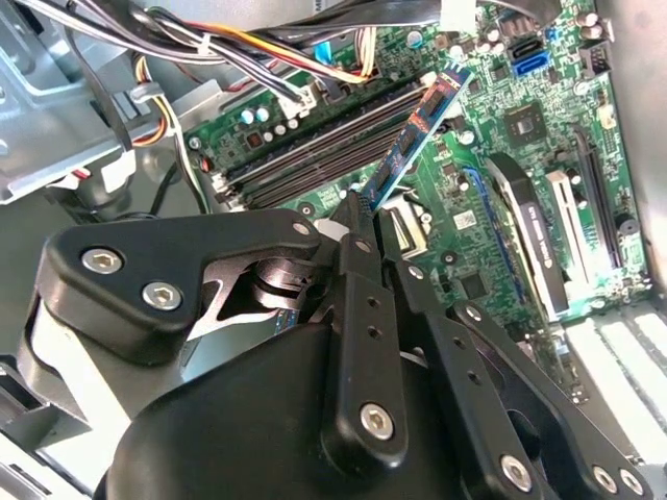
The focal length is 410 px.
* **closest between the spot at pixel [440, 219] and the spot at pixel [42, 445]:** spot at pixel [42, 445]
* **larger camera distance the spot at pixel [561, 404] or the spot at pixel [650, 91]:** spot at pixel [650, 91]
* **the spot at pixel [46, 339] distance to camera (cm):** 7.8
* **the spot at pixel [76, 472] z distance from camera (cm):** 21.2
